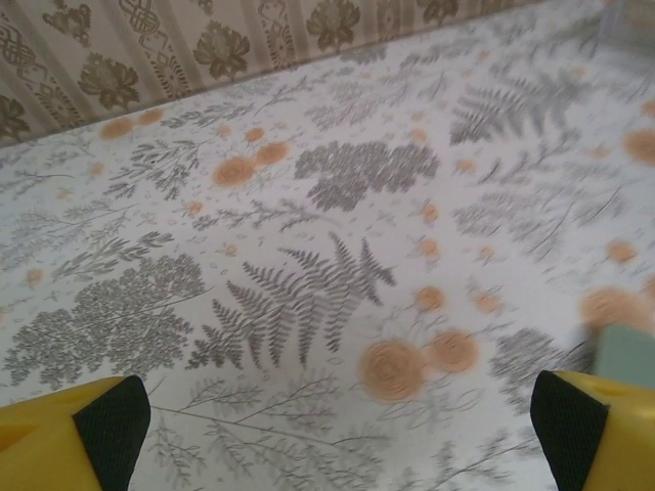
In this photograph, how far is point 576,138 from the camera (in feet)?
1.144

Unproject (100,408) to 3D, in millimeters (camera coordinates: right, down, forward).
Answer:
(-45, 32, 77)

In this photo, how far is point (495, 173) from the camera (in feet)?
1.107

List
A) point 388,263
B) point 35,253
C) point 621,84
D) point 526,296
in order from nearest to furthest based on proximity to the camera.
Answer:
point 526,296
point 388,263
point 35,253
point 621,84

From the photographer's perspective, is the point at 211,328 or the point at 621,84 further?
the point at 621,84

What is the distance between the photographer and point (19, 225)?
38.3 cm

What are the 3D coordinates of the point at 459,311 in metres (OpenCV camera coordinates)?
(0.087, 0.044, 0.270)

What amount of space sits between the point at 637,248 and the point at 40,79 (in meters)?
0.612

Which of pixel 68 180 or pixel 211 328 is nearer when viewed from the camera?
pixel 211 328

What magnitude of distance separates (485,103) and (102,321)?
1.295ft

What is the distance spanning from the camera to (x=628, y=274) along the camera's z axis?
267mm

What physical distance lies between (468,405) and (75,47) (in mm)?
527

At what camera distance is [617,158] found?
12.94 inches

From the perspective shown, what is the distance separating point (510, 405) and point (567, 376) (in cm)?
17.0

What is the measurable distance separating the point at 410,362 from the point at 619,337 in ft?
0.423

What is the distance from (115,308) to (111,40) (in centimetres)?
32.1

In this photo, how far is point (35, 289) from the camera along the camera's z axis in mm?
332

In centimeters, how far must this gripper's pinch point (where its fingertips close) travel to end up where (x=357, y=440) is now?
15.9

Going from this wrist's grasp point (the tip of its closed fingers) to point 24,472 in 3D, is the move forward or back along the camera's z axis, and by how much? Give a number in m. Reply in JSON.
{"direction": "back", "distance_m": 0.035}

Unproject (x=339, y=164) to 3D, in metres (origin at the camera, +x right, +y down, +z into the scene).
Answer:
(0.008, -0.076, 0.370)

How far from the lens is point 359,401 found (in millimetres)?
244

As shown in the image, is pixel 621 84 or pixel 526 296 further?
pixel 621 84

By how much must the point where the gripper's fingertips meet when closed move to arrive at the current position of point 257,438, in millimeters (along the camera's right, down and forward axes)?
(-46, 82, 146)

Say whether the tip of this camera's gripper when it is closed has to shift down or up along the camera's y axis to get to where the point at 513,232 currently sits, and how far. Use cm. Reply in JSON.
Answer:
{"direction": "up", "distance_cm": 4.5}

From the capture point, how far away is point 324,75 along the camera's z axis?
46.2 cm

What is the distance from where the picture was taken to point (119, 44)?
45.0 cm

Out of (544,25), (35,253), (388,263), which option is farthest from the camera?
(544,25)
